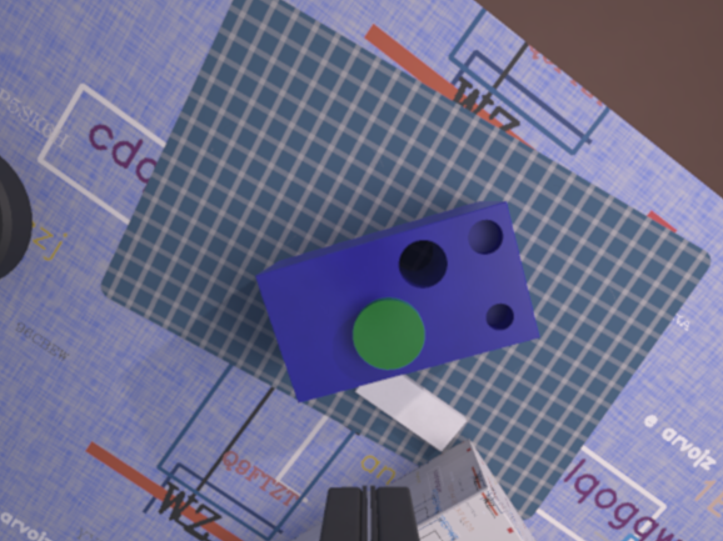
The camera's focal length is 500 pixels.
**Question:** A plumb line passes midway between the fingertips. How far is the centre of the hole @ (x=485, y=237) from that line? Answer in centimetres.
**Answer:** 8.2

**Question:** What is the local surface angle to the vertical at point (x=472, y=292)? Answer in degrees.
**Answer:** 90

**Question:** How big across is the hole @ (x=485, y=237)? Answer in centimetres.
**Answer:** 1.6

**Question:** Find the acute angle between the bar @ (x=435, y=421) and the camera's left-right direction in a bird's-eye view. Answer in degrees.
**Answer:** 36

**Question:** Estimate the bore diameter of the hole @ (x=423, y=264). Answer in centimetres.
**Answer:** 2.3

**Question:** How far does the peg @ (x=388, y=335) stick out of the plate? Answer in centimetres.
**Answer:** 0.7

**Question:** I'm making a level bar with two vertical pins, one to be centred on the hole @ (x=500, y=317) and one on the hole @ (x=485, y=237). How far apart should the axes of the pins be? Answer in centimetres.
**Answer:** 3.9

